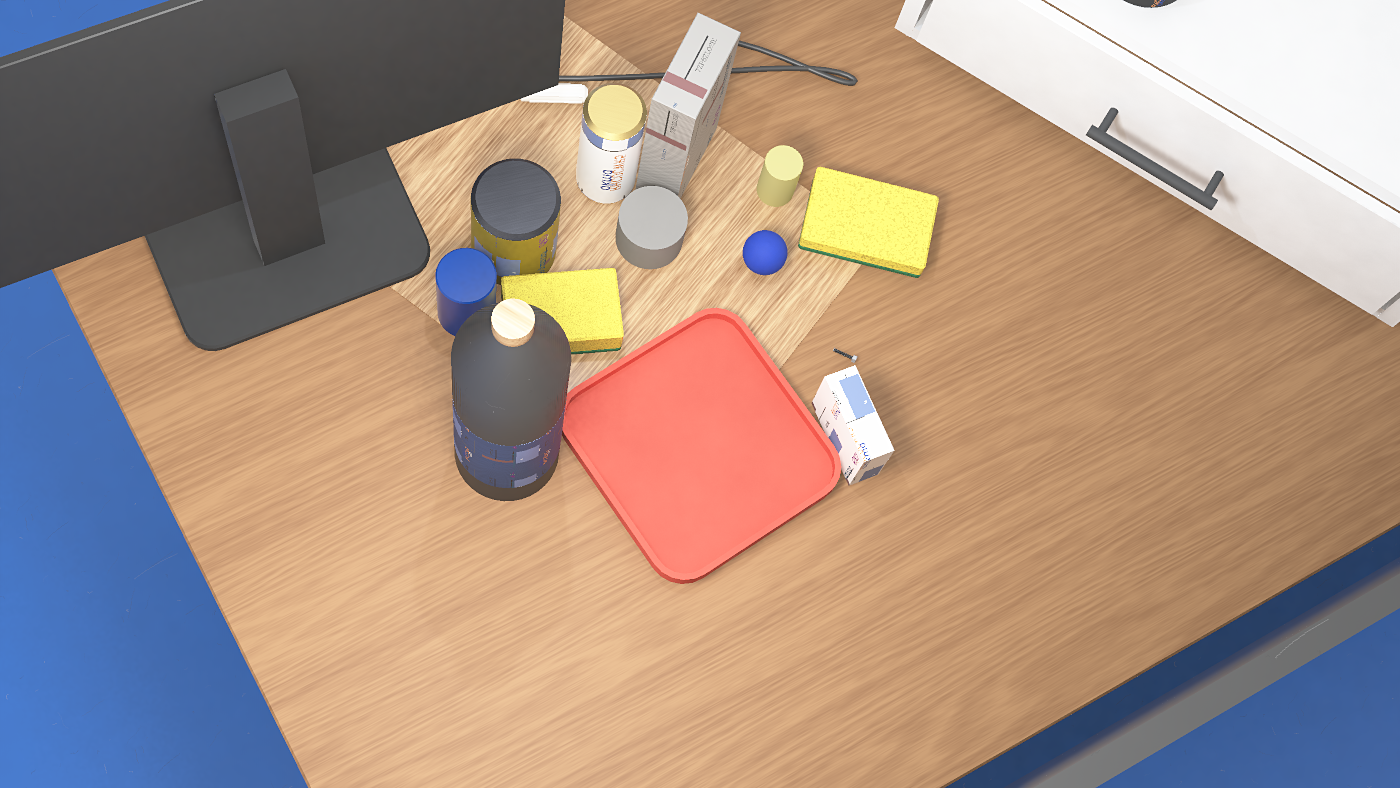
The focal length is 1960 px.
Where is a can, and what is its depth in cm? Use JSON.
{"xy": [610, 142], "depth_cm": 161.7}
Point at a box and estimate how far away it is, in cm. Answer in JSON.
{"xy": [687, 105], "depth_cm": 157.7}
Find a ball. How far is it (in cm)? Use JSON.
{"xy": [765, 252], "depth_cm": 169.6}
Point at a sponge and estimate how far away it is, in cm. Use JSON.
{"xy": [575, 305], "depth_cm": 166.3}
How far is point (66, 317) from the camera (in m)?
2.281
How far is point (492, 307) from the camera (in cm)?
143.1
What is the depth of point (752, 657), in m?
1.620
